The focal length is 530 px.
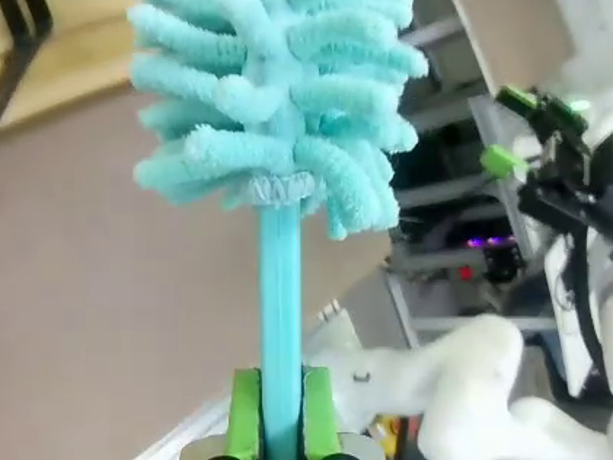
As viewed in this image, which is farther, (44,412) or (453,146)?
(453,146)

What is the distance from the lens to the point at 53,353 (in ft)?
1.816

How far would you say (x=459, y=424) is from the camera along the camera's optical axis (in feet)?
2.292

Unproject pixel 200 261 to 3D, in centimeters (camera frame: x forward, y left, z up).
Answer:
(70.5, 14.3, -4.2)

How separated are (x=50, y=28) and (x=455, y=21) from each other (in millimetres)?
1662

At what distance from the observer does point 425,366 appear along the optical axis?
80.6 centimetres

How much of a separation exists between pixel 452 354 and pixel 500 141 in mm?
1104

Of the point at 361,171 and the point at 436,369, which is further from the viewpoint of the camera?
the point at 436,369

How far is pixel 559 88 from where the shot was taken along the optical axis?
2.311 meters

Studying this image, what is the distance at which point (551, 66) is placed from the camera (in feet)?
6.570

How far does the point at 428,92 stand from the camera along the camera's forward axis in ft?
9.088

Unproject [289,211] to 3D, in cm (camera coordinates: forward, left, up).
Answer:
(12.3, 0.4, 0.4)

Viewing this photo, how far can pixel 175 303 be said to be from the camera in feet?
2.206

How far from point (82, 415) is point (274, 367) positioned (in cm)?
54.5

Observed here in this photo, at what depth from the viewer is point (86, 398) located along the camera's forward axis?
22.54 inches

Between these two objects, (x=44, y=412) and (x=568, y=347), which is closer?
(x=44, y=412)

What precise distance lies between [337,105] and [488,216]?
7.823ft

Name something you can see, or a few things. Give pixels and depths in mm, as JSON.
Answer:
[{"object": "teal fluffy duster", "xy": [273, 58], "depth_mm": 115}]
